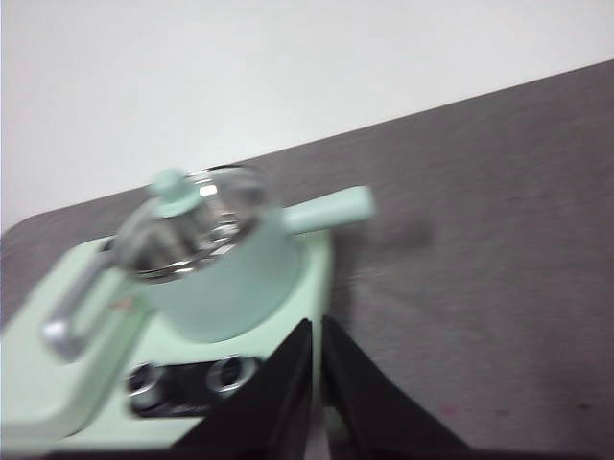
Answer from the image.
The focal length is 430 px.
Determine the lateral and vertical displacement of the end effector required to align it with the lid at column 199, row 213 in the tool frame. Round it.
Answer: Move 10 cm left and 5 cm down.
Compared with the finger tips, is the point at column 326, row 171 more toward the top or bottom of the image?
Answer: The point at column 326, row 171 is closer to the top edge than the finger tips.
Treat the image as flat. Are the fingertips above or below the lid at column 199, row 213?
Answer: The fingertips appear below the lid at column 199, row 213 in the image.
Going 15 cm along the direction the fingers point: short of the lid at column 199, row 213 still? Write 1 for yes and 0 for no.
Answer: 1
